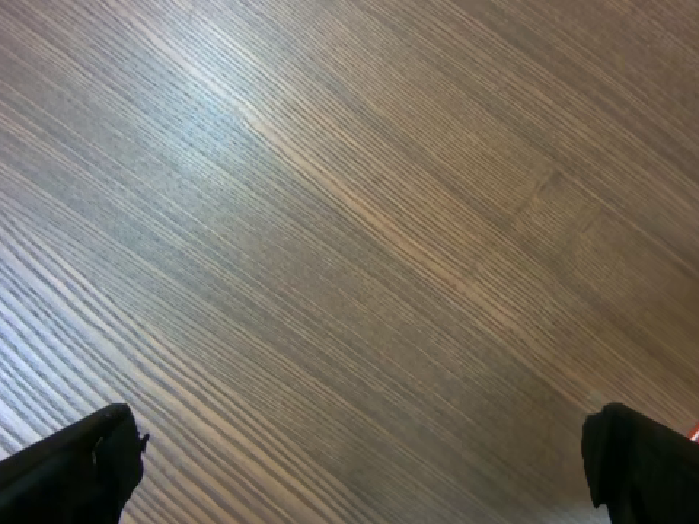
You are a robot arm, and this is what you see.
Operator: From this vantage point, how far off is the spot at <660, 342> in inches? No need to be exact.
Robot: 11 inches.
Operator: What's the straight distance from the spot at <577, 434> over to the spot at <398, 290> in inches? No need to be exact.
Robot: 5 inches.
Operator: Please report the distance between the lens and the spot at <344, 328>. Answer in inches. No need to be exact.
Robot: 11 inches.
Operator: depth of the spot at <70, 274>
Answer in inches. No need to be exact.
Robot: 11 inches.
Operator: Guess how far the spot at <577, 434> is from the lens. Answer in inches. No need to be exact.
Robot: 11 inches.
